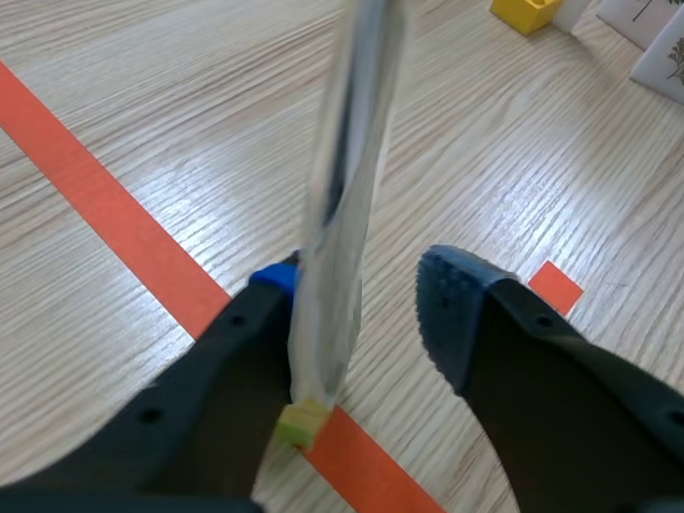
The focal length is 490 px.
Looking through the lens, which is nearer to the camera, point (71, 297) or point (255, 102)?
point (71, 297)

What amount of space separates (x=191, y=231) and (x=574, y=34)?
29.9 cm

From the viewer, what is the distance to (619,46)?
0.34 m

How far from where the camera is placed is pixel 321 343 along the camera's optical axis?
12.5 centimetres

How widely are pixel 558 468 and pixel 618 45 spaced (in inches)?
13.55

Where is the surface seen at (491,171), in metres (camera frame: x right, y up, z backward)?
(0.075, 0.043, -0.246)

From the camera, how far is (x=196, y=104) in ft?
0.76

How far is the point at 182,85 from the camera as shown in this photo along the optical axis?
0.779 ft

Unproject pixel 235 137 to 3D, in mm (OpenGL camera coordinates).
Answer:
(-49, 55, -226)

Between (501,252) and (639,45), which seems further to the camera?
(639,45)

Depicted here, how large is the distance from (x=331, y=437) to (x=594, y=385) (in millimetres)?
100

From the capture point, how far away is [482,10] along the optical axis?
0.33 metres

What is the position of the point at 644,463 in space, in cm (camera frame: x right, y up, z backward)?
(4.5, -3.1, -7.3)

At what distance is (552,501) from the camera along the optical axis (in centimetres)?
9.6

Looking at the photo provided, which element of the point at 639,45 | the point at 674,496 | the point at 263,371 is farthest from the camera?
the point at 639,45

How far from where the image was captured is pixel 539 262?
0.22 m

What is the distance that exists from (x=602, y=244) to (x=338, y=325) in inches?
6.51

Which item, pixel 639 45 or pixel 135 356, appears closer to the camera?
pixel 135 356

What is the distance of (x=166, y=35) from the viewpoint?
0.26 m

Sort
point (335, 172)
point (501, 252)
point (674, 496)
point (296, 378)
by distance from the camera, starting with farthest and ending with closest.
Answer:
point (501, 252)
point (296, 378)
point (335, 172)
point (674, 496)

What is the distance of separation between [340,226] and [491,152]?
18.2cm

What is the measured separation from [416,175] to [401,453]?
127 mm

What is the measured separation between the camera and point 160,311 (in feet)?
0.57
